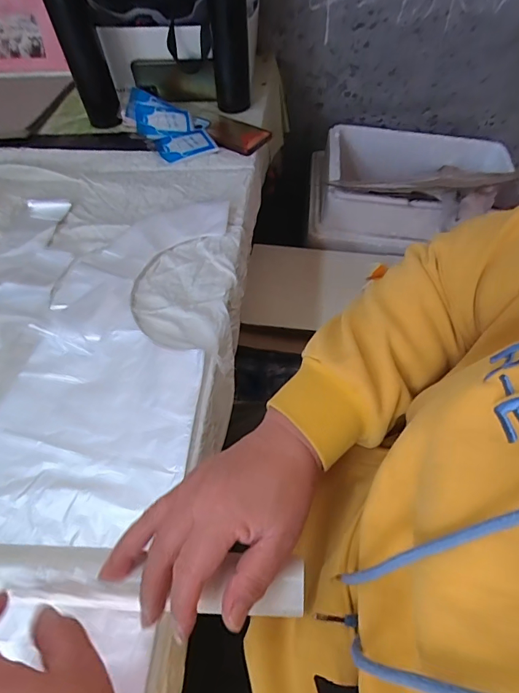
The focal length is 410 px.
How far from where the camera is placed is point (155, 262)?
1.736ft

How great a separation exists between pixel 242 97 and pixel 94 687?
811 mm

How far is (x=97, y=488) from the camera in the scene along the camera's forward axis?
0.374 meters

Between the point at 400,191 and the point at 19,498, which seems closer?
the point at 19,498

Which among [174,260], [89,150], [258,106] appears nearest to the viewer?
[174,260]

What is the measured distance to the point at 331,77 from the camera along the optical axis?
85.8 cm

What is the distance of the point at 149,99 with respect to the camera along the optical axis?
681mm

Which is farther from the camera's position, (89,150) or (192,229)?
(89,150)

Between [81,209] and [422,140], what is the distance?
76.8cm

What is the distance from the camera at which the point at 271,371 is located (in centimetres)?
75.6

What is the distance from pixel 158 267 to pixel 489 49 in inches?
32.56

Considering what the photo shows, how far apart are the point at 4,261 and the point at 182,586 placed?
0.470 m

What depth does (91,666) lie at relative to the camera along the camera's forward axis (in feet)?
0.795

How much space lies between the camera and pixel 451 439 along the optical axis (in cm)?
20.5

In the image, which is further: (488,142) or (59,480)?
(488,142)

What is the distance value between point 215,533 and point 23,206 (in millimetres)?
564

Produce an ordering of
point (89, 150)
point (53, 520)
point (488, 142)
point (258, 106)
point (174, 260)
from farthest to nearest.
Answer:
point (488, 142) → point (258, 106) → point (89, 150) → point (174, 260) → point (53, 520)

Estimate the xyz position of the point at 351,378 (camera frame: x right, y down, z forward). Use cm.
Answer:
(6.8, 2.3, 30.2)

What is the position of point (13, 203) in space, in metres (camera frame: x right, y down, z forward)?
(-0.360, -0.210, 0.604)

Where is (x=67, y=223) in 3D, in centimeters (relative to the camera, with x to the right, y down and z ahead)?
(-26.8, -17.3, 57.5)

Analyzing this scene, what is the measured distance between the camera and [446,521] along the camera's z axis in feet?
0.641

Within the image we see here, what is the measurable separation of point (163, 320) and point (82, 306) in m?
0.096

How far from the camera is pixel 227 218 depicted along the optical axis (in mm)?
563
